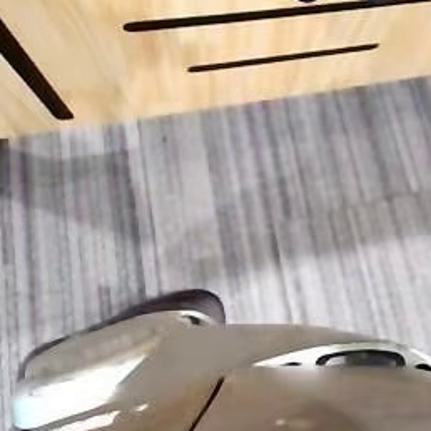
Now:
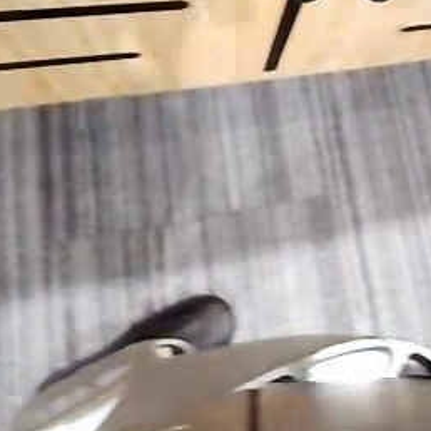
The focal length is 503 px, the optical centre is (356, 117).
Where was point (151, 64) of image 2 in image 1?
[386, 52]
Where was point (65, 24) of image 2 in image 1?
[365, 14]
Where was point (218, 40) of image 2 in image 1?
out of view
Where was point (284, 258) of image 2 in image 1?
out of view
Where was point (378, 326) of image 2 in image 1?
out of view
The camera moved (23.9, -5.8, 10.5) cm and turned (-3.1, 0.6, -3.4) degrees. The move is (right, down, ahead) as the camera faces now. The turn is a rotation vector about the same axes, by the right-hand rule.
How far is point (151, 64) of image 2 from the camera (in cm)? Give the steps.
Match in image 1: (386, 52)
Lens distortion: small
With the camera's turn undone = (386, 52) rotated by (3.1, -0.6, 3.4) degrees = (386, 26)
Shift in x = 386 - 151 = 235 px
Pixels from centre = 386 - 356 = 30 px
Depth = (focal length * move right - pixels from centre * move ahead) / shift = (503 * 23.9 - 30 * 10.5) / 235 = (12021.7 - 315) / 235 = 11706.7 / 235 = 49.8 cm
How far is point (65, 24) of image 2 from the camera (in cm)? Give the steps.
Match in image 1: (365, 14)
Lens distortion: small
With the camera's turn undone = (365, 14) rotated by (3.1, -0.6, 3.4) degrees = (367, -14)
Shift in x = 367 - 65 = 302 px
Pixels from centre = 367 - 356 = 11 px
Depth = (focal length * move right - pixels from centre * move ahead) / shift = (503 * 23.9 - 11 * 10.5) / 302 = (12021.7 - 115.5) / 302 = 11906.2 / 302 = 39.4 cm
